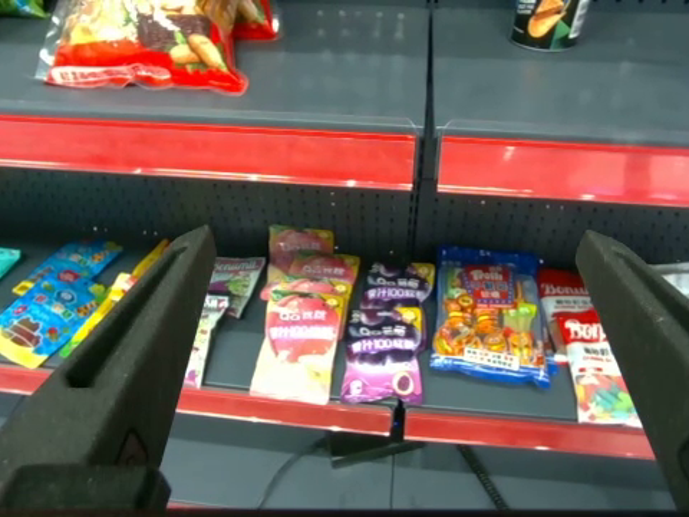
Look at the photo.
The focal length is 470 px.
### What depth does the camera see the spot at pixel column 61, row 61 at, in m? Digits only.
0.42

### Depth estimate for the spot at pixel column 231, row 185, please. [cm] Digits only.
78

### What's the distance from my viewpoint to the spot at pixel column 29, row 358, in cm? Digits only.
69

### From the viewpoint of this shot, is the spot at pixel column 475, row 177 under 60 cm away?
yes

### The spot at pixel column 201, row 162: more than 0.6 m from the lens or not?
no

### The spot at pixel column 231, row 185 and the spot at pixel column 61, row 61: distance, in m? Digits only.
0.37

